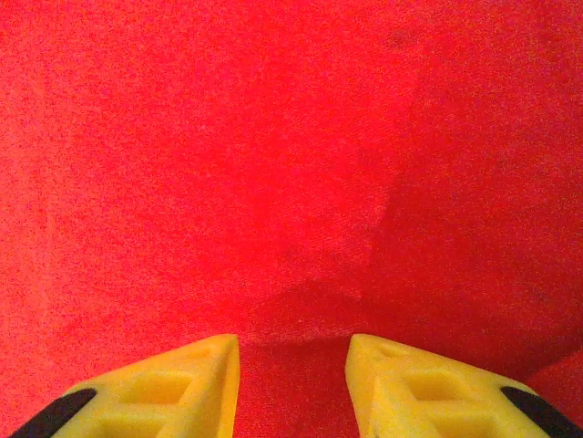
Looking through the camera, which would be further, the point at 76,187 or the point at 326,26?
the point at 76,187

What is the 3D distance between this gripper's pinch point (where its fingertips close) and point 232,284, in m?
0.026

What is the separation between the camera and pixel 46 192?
4.68 inches

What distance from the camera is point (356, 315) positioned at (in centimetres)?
9.1

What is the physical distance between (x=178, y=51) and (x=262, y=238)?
2.28 inches

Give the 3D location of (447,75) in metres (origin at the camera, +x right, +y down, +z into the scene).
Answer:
(0.033, -0.030, 0.076)

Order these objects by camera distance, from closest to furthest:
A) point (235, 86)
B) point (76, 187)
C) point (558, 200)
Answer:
point (558, 200) → point (235, 86) → point (76, 187)

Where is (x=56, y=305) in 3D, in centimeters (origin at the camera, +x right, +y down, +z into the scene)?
(-8.1, 3.0, 11.9)

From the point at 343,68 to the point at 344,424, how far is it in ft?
0.302

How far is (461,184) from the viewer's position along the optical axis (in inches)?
3.01

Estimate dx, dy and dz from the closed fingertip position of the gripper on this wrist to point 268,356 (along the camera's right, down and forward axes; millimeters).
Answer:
(-8, 5, 8)

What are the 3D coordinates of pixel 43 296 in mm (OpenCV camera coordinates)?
(-86, 27, 121)

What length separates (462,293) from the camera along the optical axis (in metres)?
0.080

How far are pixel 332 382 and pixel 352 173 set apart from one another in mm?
57

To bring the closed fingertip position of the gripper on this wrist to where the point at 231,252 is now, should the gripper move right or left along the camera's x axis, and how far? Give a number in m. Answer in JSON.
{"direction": "left", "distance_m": 0.018}

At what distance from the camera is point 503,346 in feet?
0.256

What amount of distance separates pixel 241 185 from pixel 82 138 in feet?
0.197

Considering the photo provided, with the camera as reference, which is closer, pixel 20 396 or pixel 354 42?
pixel 354 42

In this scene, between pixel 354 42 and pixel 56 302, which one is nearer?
pixel 354 42

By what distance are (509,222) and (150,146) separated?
3.85 inches

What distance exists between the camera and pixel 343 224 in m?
0.087

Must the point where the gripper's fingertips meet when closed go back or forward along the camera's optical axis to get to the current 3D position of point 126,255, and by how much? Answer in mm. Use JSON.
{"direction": "forward", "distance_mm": 19}

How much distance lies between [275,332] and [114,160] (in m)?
0.073

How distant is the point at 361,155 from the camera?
83mm

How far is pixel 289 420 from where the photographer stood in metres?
0.102

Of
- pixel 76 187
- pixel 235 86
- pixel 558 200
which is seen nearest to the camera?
pixel 558 200

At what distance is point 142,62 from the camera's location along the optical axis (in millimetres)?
104
